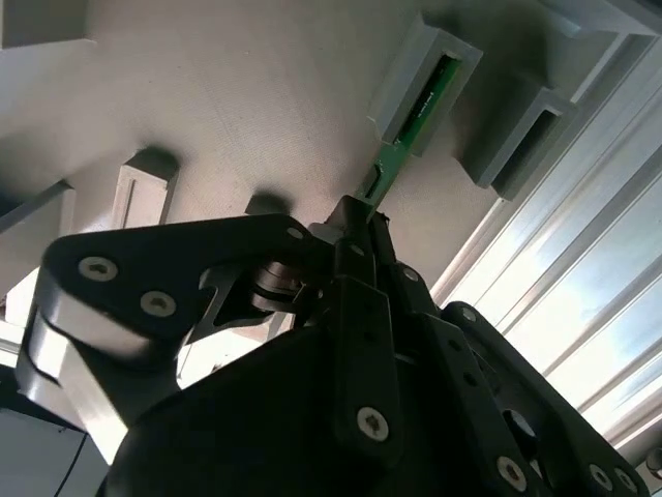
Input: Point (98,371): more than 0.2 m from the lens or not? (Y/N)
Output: N
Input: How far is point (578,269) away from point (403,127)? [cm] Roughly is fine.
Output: 12 cm
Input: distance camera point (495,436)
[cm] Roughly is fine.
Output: 7 cm
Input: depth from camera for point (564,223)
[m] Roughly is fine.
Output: 0.17 m
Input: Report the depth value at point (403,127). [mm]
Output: 131 mm
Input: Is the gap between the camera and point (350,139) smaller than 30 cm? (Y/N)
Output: Y
